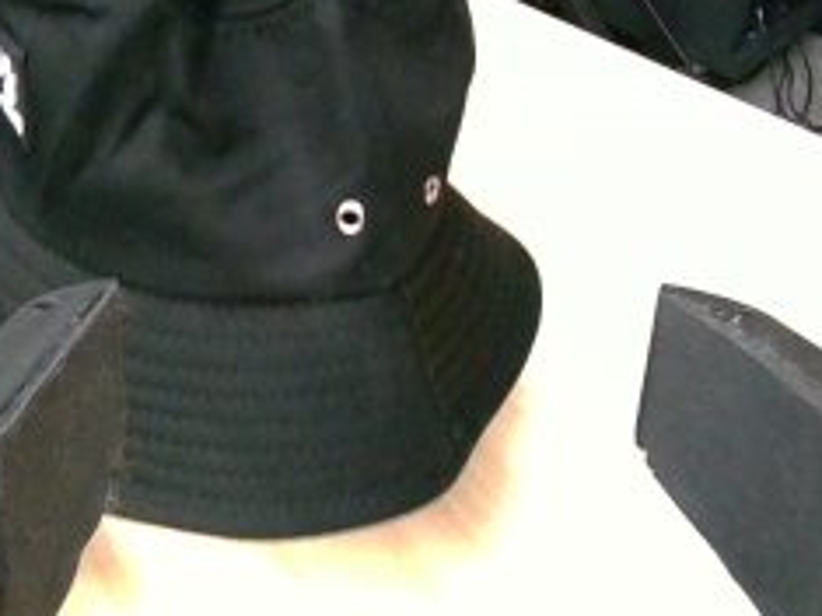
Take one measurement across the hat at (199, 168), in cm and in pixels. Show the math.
Physical size: about 20.6 cm
Endpoints: (0, 86), (537, 307)
Size in the image = sqrt((537 - 0)^2 + (307 - 86)^2) = 581 px
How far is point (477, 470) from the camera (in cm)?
34.2
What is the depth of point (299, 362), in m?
0.22
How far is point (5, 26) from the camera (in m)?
0.22
